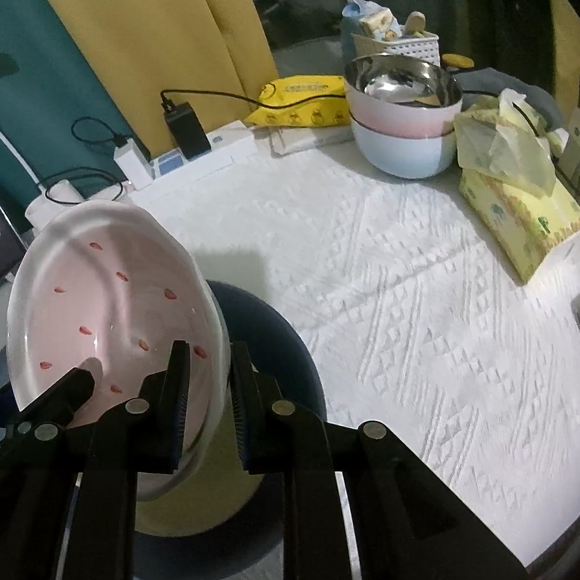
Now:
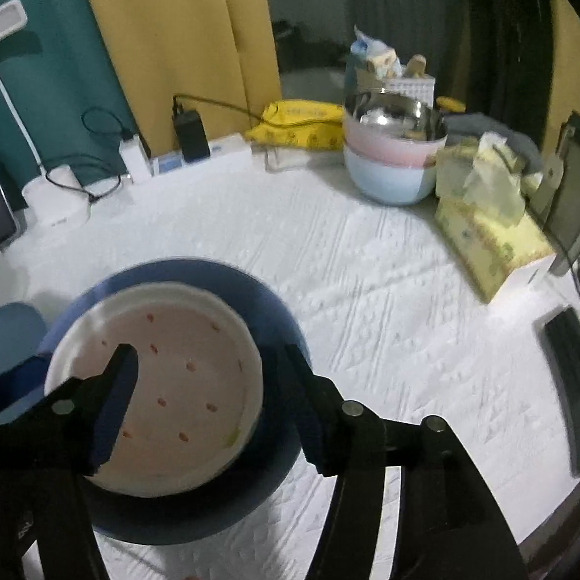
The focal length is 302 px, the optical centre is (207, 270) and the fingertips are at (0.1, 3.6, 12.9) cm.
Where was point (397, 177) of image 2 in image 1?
[414, 150]
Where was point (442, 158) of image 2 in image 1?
[460, 123]
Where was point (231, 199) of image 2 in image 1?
[238, 194]
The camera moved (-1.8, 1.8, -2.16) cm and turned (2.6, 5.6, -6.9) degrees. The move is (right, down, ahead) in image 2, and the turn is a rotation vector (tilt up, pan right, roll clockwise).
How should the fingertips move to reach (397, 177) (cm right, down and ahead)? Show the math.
Same point in image 1: (414, 150)
Lens distortion: too large to triangulate
Estimated depth ~ 23.8 cm
Right of the camera ~ 18.3 cm
Down from the camera ~ -8.9 cm
From the fingertips = (right, down, depth) - fingertips = (18.3, -8.9, 23.8) - (0.1, 3.6, 12.9) = (18.2, -12.5, 10.9) cm
Between the fingers? no
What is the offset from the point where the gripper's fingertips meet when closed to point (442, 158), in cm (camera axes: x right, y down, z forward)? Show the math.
Same point in image 1: (460, 123)
Lens distortion: too large to triangulate
Estimated depth ~ 19.3 cm
Right of the camera ~ 20.9 cm
Down from the camera ~ -10.0 cm
From the fingertips = (right, down, depth) - fingertips = (20.9, -10.0, 19.3) - (0.1, 3.6, 12.9) = (20.8, -13.6, 6.4) cm
Between the fingers? no
